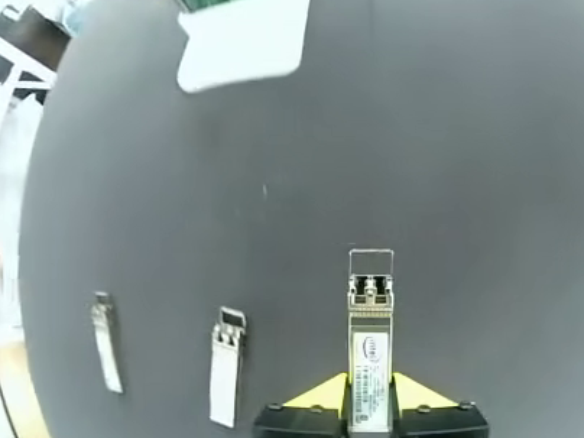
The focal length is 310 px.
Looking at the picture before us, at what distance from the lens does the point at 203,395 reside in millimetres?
145

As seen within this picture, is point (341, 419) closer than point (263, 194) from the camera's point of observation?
Yes

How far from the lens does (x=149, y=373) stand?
0.511ft

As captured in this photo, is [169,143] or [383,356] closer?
[383,356]

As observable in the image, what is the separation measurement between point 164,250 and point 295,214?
3.13 inches

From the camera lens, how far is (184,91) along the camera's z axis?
0.584ft

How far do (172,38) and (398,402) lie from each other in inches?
10.55

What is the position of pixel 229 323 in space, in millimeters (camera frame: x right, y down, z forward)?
(-34, 51, 146)

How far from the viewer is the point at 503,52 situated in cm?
13.3

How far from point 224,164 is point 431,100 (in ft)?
0.37

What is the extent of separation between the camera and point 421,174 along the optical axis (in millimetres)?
134

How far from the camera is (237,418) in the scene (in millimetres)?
138

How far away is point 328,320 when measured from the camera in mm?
134

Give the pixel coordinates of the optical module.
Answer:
[369, 330]

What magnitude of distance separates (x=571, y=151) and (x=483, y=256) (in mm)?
89

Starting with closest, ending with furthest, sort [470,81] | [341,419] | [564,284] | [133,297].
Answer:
[341,419] → [564,284] → [470,81] → [133,297]

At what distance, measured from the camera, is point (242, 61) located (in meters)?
0.17

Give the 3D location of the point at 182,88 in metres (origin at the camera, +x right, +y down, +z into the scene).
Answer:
(-0.075, -0.085, 0.179)
